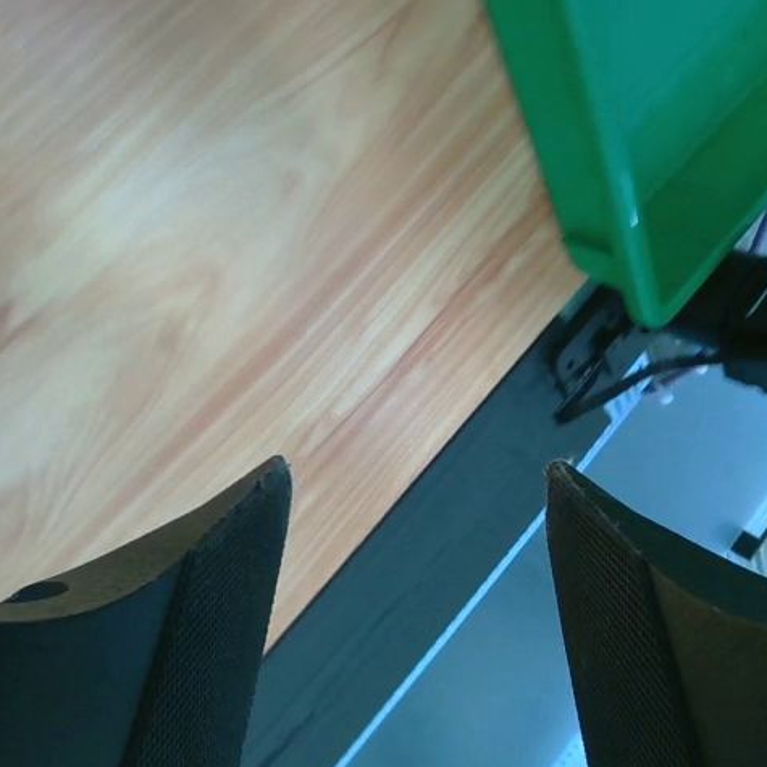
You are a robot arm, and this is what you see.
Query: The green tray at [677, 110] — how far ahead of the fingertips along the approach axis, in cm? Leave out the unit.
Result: 27.9
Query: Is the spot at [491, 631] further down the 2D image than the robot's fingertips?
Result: yes
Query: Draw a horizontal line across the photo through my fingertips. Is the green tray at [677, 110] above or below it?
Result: above
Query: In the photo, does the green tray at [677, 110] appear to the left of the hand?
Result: no
